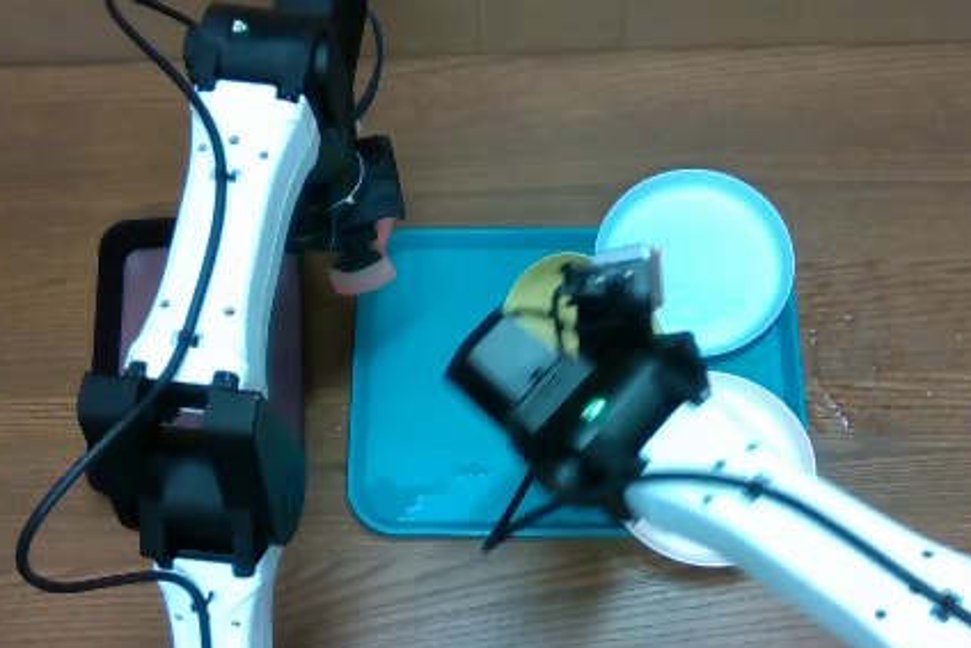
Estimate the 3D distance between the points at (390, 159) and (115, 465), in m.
0.331
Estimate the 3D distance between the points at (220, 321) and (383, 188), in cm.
25.9
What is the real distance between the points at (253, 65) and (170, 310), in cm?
15.1
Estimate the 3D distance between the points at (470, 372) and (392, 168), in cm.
23.0
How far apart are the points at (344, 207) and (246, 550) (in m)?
0.279
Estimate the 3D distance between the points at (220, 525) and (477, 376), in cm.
16.6
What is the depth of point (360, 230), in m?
0.779
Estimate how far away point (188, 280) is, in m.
0.546
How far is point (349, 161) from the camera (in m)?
0.712
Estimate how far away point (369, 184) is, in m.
0.766
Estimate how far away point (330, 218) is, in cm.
75.3
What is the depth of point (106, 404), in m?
0.523
